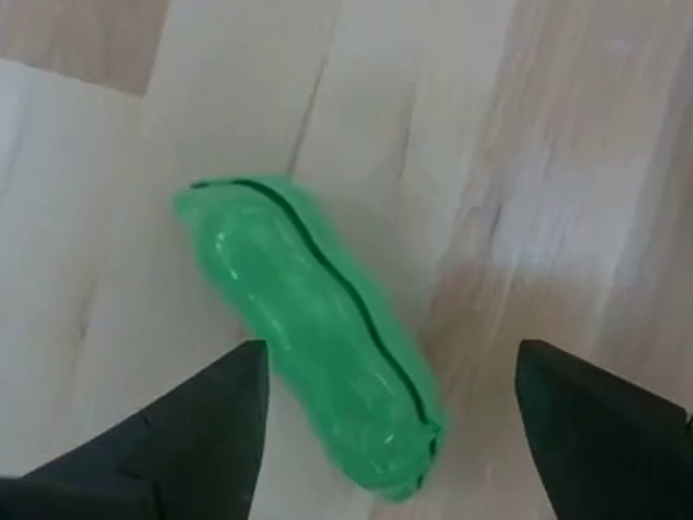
Tell me which of the spot at pixel <297, 501> and the spot at pixel <225, 513> is more distant from the lens.
Answer:
The spot at pixel <297, 501>
Range to the spot at pixel <215, 324>? Roughly is fine. Say it as you would aloud.
Answer:
Six inches
Give me the depth of the spot at pixel <231, 0>. Roughly is fine. Say it as you would aloud.
Answer:
Six inches
Can you tell how far the spot at pixel <561, 22> is from the camera? Roughly is fine. Say it as you would aloud.
Answer:
Six inches
I'm checking: the spot at pixel <624, 158> further than 3.4 inches from the camera? Yes or no?
Answer:
Yes
The spot at pixel <115, 49> is less than 3 inches from camera, true? Yes or no?
Answer:
No
